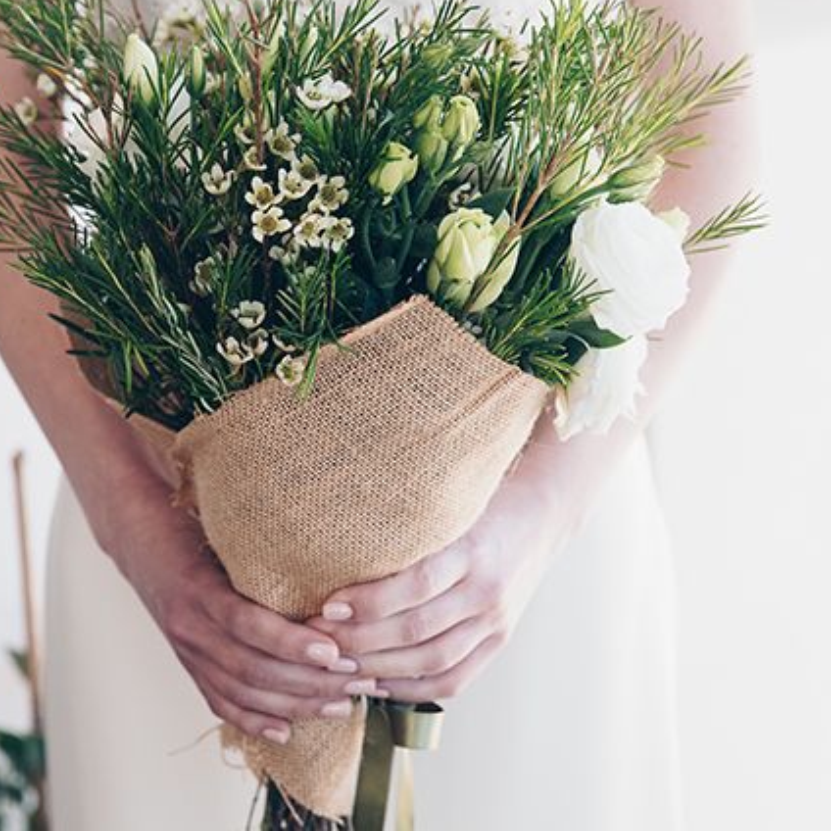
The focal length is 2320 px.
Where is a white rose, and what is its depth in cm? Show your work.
Pixel: (630, 267)
Endpoints: (602, 202), (657, 328)
Apparent size = sqrt((657 - 602)^2 + (328 - 202)^2) = 137 px
Physical size ≈ 6.9 cm
Depth = focal length * physical size / apparent size = 2320 * 6.9 / 137 = 116.8 cm
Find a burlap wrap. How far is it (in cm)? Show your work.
Pixel: (349, 488)
Endpoints: (236, 747), (436, 308)
Apparent size = sqrt((436 - 236)^2 + (747 - 308)^2) = 482 px
Physical size ≈ 26.2 cm
Depth = focal length * physical size / apparent size = 2320 * 26.2 / 482 = 126.1 cm
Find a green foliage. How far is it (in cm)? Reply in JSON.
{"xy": [296, 169], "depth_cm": 116.3}
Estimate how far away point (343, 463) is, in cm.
125.1
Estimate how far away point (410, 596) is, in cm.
131.4
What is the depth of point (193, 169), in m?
1.189
